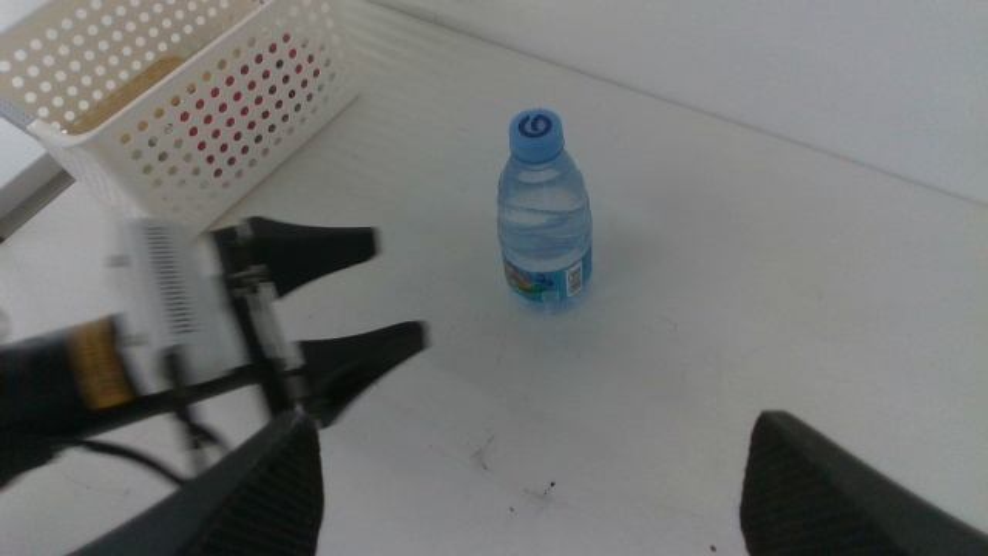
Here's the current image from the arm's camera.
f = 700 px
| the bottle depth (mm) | 445 |
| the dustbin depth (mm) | 531 |
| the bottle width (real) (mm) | 61 |
